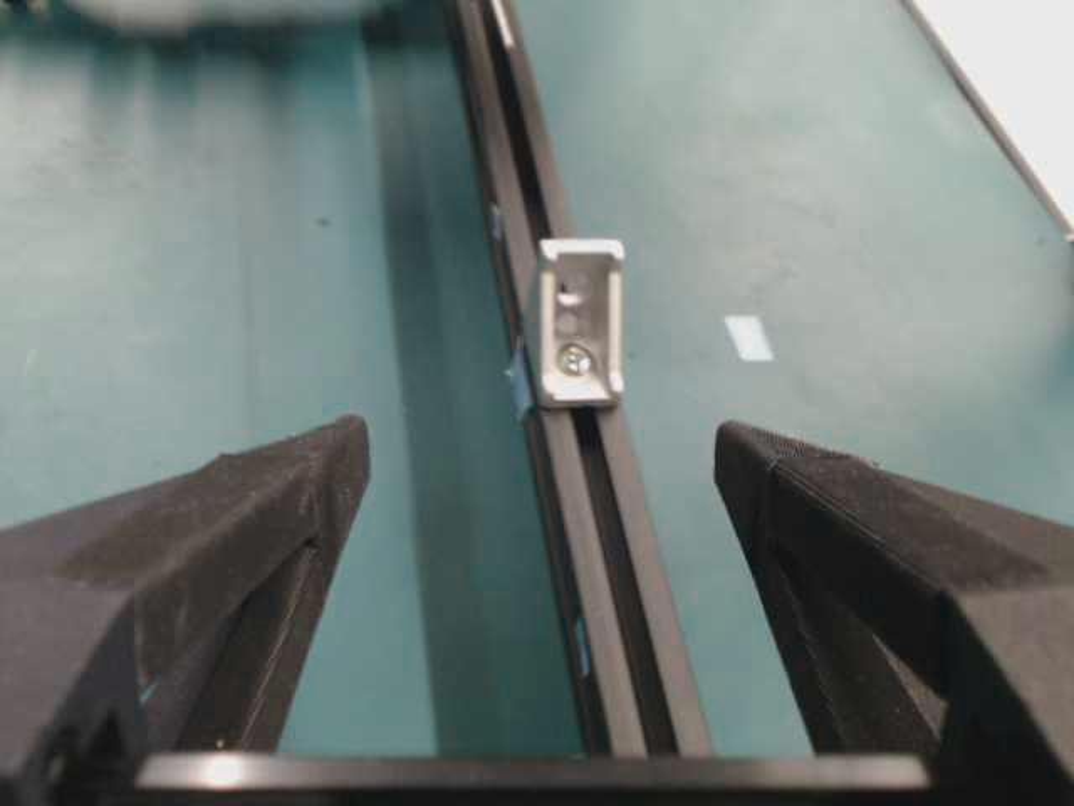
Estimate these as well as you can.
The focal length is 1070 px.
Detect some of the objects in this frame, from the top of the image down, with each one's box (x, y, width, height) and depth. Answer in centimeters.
- white board: [908, 0, 166, 240]; 44.9 cm
- silver metal bracket: [525, 238, 99, 170]; 25.4 cm

